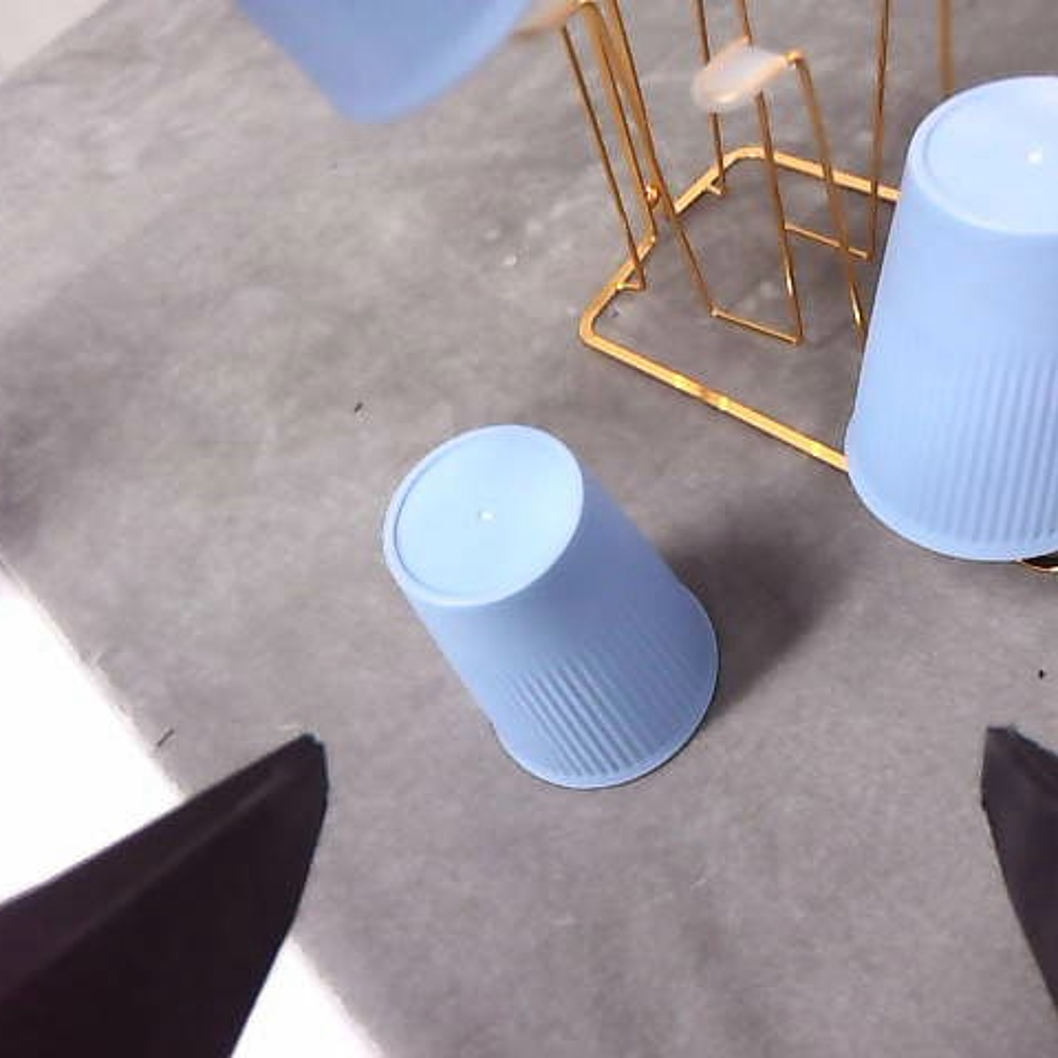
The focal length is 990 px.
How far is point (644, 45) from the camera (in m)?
0.530
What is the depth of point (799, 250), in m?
0.426
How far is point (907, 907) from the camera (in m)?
0.283
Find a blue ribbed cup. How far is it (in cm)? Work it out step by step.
Pixel: (560, 618)
Edges: (455, 667), (646, 542)
Apparent size = √((646 − 455)² + (667 − 542)²) = 228 px
Real size ≈ 6.4 cm
Distance = focal length × real size ÷ apparent size = 990 × 6.4 ÷ 228 = 27.8 cm
